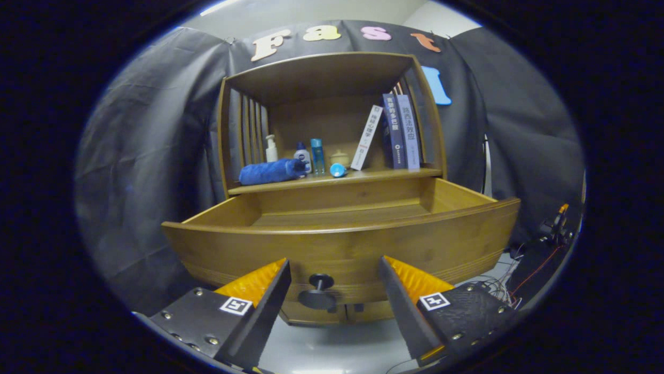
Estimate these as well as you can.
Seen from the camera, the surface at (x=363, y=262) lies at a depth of 148mm.
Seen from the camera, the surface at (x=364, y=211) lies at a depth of 476mm.
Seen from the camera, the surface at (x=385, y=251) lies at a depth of 145mm.
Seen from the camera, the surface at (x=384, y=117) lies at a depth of 507mm.
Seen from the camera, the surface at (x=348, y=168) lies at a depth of 620mm.
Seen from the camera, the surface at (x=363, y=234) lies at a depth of 142mm.
